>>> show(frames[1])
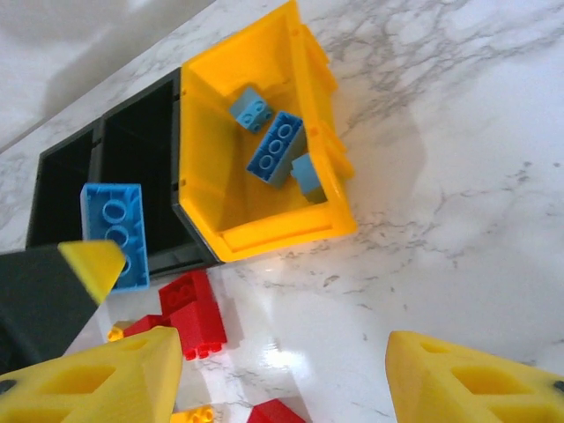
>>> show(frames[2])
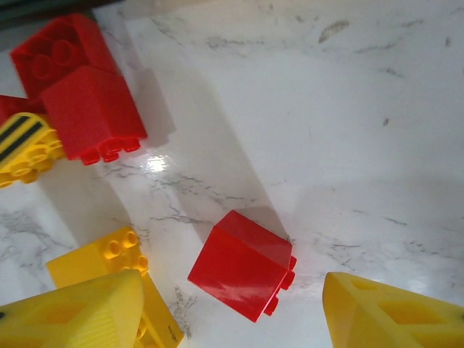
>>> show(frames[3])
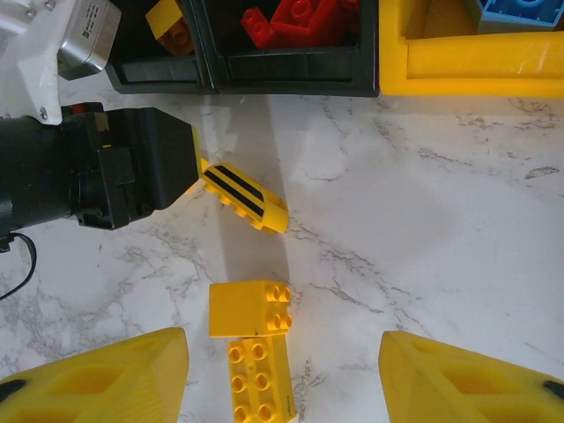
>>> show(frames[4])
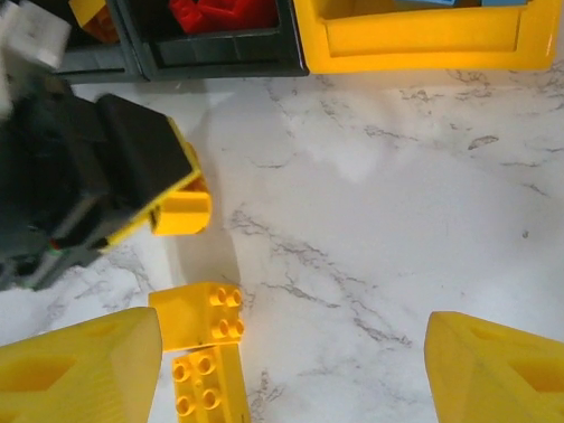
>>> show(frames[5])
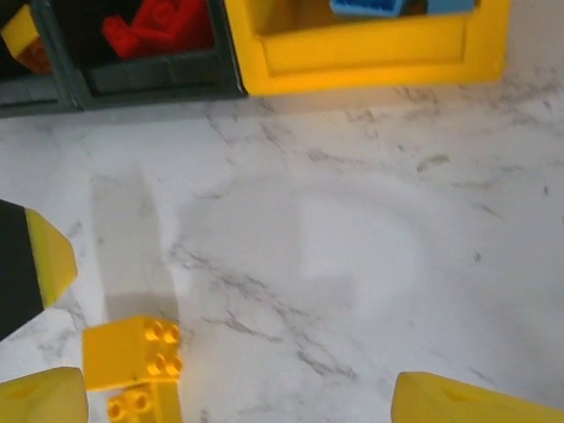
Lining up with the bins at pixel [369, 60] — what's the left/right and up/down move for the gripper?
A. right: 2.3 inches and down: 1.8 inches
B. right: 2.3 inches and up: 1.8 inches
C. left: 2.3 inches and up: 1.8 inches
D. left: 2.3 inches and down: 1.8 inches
B. right: 2.3 inches and up: 1.8 inches
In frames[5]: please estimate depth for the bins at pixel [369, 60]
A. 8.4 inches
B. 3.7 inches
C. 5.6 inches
A. 8.4 inches
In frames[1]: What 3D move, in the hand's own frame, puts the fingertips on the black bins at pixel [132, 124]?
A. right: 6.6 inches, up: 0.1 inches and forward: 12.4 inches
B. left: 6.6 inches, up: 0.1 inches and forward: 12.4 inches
B. left: 6.6 inches, up: 0.1 inches and forward: 12.4 inches
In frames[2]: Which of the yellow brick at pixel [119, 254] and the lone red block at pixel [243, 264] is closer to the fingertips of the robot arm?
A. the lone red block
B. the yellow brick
A. the lone red block
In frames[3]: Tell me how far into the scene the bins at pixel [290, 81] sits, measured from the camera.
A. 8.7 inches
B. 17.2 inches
A. 8.7 inches
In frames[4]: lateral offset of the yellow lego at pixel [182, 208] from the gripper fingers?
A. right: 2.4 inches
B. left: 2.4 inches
B. left: 2.4 inches
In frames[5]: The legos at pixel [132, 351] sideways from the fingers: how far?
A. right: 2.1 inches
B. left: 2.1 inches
B. left: 2.1 inches
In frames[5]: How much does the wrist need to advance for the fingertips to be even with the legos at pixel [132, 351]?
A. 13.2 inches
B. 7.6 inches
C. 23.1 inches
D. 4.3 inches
D. 4.3 inches
